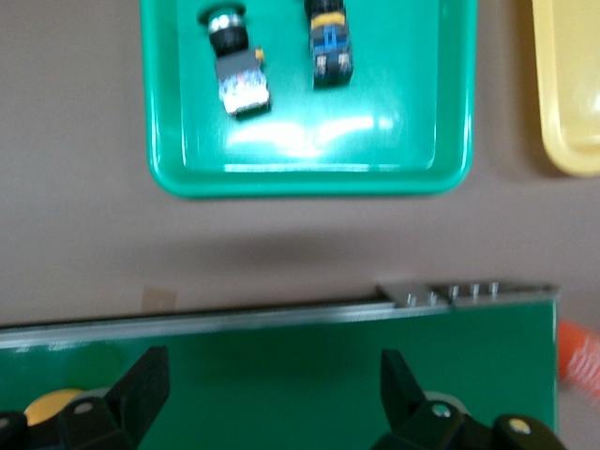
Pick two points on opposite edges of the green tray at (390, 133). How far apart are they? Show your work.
Actual span ≈ 25.0 cm
Edges: (146, 98), (472, 98)
Span in the image = 472 − 146 = 326 px
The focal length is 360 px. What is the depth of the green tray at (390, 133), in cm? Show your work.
Depth = focal length × actual span / span in the image = 360 × 25.0 / 326 = 27.6 cm
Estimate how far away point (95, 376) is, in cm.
24.4
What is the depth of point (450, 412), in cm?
10.2
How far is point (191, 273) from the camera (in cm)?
31.2
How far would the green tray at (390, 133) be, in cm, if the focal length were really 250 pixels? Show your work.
Depth = focal length × actual span / span in the image = 250 × 25.0 / 326 = 19.2 cm
